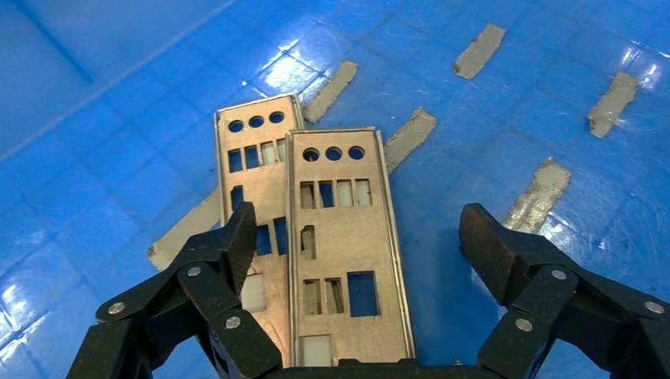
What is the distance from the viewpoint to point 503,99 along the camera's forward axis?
243mm

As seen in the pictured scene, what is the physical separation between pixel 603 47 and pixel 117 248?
13.89 inches

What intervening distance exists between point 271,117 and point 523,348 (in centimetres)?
19.6

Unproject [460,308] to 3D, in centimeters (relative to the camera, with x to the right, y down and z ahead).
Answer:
(6.3, 6.0, 17.9)

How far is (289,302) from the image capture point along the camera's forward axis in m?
0.17

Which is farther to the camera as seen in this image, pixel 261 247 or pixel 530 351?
pixel 261 247

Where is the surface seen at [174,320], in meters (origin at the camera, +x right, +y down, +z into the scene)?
(-0.047, 0.038, 0.103)

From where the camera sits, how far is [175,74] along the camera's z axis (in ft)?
0.88

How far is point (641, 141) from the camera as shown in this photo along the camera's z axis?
8.65 inches

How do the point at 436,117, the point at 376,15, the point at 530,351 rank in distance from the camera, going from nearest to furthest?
the point at 530,351 → the point at 436,117 → the point at 376,15

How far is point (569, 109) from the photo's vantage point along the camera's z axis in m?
0.24

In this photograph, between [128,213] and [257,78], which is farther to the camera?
[257,78]

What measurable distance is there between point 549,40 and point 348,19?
0.507ft

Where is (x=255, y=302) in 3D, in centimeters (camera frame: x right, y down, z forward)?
(-4.0, 5.7, 17.8)

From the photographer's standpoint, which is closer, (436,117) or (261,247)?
(261,247)

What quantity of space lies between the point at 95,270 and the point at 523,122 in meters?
0.27

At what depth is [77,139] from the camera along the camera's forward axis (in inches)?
9.52

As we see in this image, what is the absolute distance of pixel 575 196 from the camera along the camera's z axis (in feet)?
0.67

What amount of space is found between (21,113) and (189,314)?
0.744 feet

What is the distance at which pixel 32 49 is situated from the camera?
0.734ft

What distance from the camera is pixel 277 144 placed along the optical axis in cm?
22.3

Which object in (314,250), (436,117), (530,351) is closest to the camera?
(530,351)

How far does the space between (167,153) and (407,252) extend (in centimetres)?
16.5
